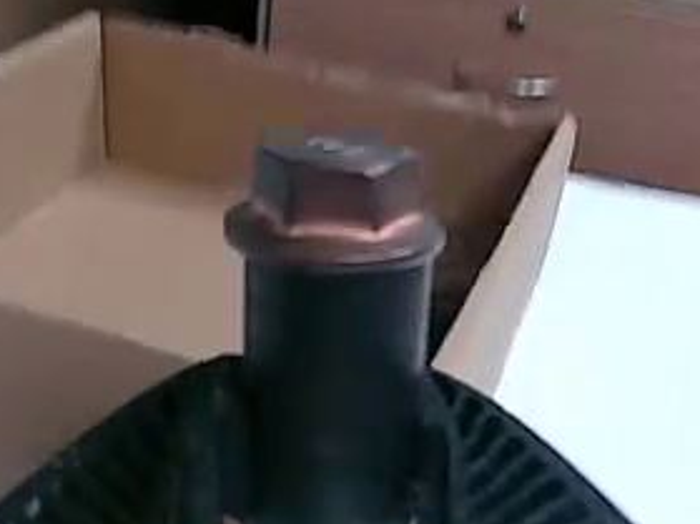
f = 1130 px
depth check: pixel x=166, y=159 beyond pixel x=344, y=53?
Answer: no
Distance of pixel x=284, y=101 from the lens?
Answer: 391 millimetres
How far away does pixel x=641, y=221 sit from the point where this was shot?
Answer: 417 millimetres
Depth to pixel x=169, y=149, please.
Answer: 413 millimetres
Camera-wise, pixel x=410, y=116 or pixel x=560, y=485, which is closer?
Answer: pixel x=560, y=485
